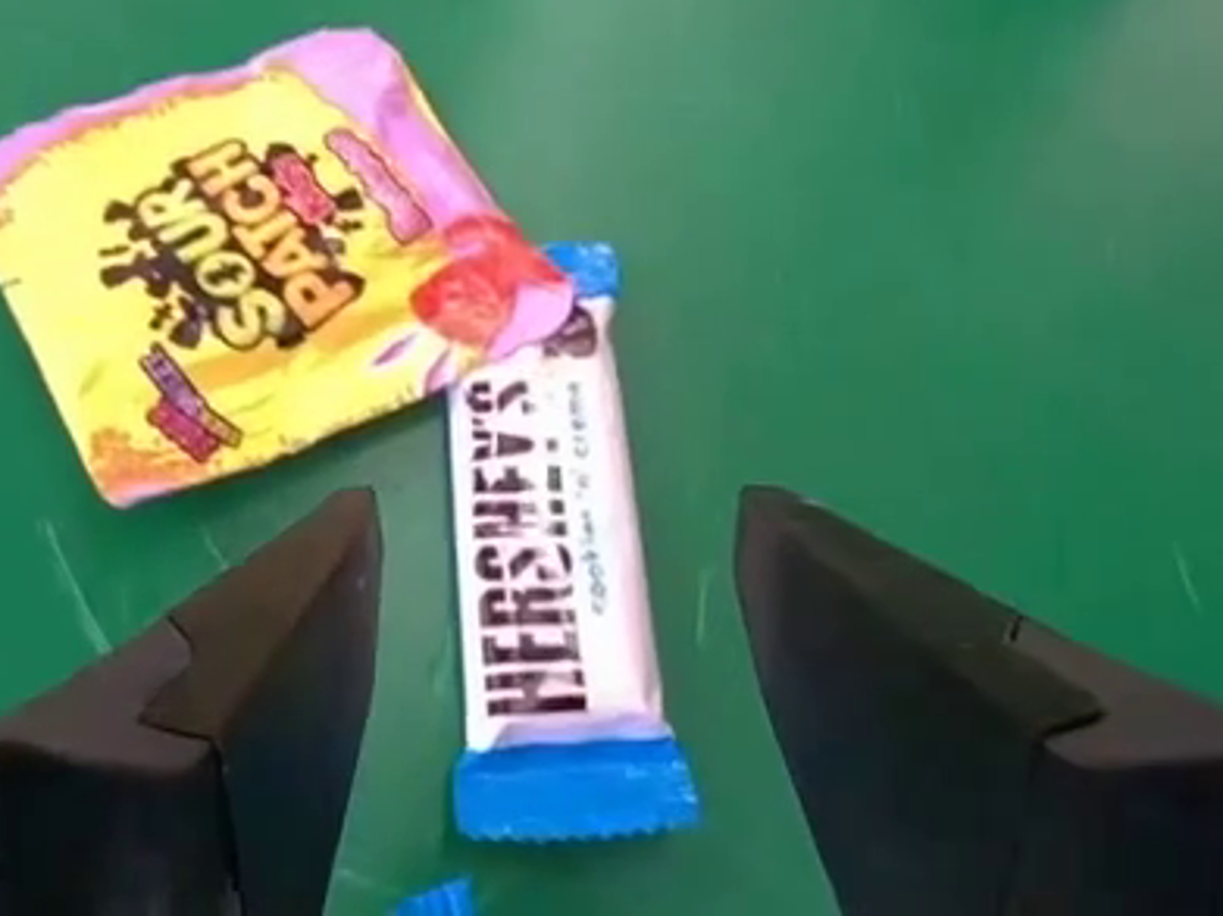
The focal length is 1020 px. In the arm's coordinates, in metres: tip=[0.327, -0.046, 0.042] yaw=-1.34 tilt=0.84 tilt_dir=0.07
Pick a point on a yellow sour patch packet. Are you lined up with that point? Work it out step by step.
Yellow sour patch packet: pixel (214, 261)
Where the gripper would land if lowered vertically: (498, 626)
Error right in the picture: about -0.046 m
Error up in the picture: about 0.054 m
Picture right, in the arm's axes = (cos(yaw), sin(yaw)) = (cos(-1.34), sin(-1.34)) = (0.229, -0.973)
Picture up, in the arm's axes = (-sin(yaw), cos(yaw)) = (0.973, 0.229)
Move = error right * picture right + error up * picture up = -0.046 * (0.229, -0.973) + 0.054 * (0.973, 0.229) = (0.042, 0.057) m
New position = tip + move = (0.327, -0.046) + (0.042, 0.057) = (0.369, 0.011) m
Length of the move = sqrt(0.042^2 + 0.057^2) = 0.071 m
Lined up (within 0.02 m)? 0.071 >= 0.02, so no
